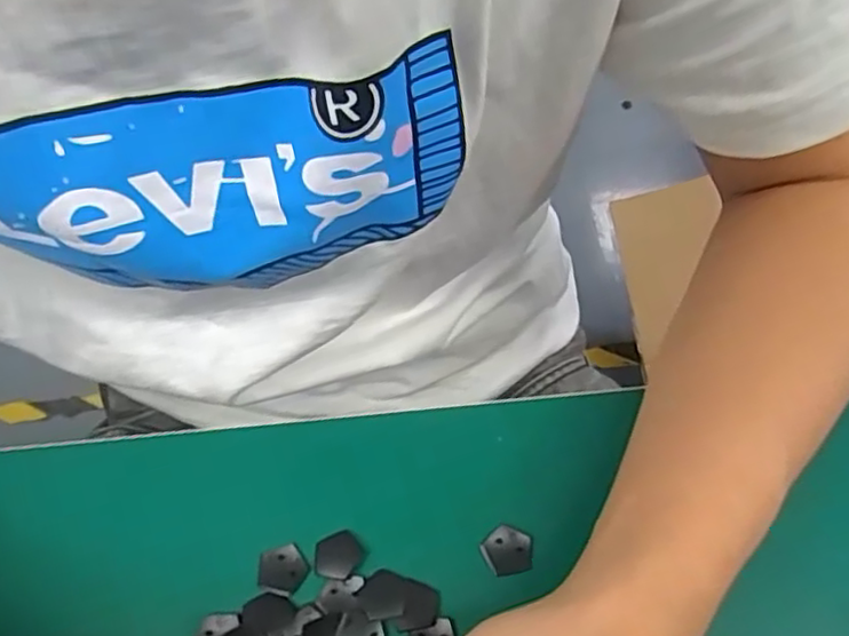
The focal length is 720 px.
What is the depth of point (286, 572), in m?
0.280
